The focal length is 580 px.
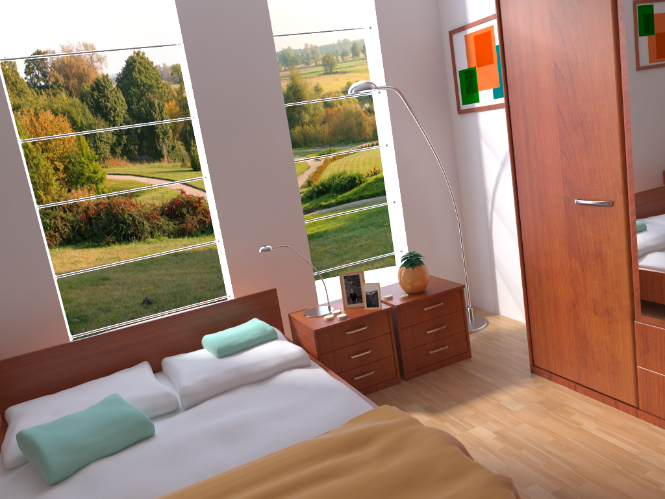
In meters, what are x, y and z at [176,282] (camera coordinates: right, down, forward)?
(-1.43, 0.31, 5.28)

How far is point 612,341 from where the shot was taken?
7.94ft

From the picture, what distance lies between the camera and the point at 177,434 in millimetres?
2194

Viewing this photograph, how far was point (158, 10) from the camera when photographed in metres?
4.93

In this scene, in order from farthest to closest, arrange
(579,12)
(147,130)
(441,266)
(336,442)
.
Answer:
(147,130), (441,266), (579,12), (336,442)

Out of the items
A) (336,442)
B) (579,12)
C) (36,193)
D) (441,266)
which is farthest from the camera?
(36,193)

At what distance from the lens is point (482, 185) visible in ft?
12.1

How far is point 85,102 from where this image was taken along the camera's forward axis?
15.7 feet

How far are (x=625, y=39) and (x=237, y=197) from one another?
206 cm

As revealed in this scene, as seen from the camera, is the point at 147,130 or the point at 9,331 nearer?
the point at 9,331

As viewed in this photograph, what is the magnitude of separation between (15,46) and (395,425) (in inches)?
170

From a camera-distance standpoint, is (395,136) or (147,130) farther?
(147,130)

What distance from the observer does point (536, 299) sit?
9.13ft

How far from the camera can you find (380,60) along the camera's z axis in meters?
3.59

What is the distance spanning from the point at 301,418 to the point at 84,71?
151 inches

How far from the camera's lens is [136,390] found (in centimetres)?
253

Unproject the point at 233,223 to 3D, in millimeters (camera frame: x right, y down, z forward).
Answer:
(-568, -151, 3302)

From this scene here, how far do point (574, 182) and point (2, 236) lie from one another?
268 cm

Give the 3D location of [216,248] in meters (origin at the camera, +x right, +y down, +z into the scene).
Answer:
(-1.08, -0.01, 5.37)

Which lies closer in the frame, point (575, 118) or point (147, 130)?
point (575, 118)

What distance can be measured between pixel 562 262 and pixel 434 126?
4.98 ft

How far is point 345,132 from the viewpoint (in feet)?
17.9

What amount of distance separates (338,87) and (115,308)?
2.84 metres
